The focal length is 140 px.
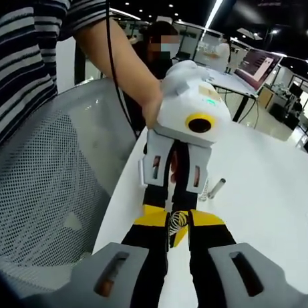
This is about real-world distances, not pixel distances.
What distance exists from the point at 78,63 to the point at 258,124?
386.3 cm

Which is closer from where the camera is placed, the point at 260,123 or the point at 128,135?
the point at 128,135

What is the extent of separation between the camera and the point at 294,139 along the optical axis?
8.307 ft

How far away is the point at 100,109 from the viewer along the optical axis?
0.859 feet

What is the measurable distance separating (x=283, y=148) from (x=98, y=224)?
2.663ft

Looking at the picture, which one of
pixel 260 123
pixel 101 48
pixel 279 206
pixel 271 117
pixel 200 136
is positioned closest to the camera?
pixel 200 136

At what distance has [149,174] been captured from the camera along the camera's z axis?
0.149 metres

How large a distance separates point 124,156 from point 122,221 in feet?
0.537

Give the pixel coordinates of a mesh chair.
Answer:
[41, 192]

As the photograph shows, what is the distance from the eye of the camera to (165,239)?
73mm

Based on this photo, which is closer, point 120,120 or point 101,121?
point 101,121

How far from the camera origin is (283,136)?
2.459 m

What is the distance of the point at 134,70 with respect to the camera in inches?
7.90

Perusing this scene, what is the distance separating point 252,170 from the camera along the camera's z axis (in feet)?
1.148

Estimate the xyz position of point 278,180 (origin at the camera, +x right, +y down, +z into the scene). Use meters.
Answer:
(0.401, 0.093, 0.326)

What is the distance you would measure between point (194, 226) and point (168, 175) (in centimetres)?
8.1

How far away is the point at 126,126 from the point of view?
0.338 m

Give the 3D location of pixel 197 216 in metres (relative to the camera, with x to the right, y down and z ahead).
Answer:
(0.030, 0.045, 0.092)
